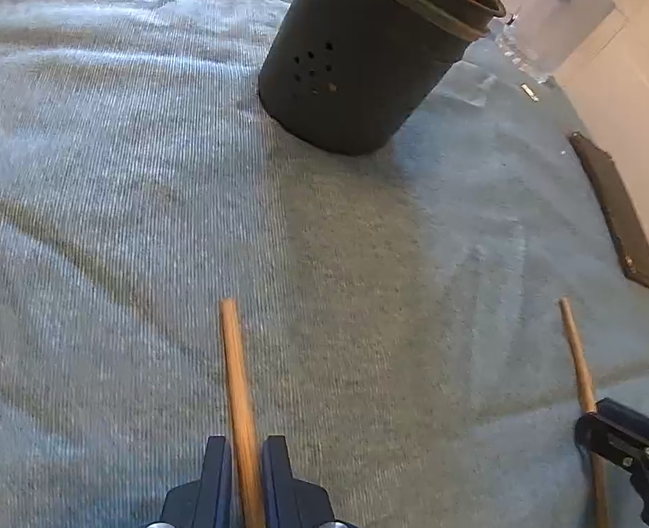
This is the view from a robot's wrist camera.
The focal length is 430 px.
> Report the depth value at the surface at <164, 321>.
~131 mm
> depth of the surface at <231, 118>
~186 mm
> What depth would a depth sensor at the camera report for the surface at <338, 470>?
~133 mm
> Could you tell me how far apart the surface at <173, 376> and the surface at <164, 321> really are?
~19 mm
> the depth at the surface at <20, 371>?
~103 mm
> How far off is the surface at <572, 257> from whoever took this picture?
~269 mm
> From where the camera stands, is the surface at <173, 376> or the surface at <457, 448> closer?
The surface at <173, 376>
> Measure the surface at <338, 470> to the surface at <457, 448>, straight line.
~56 mm
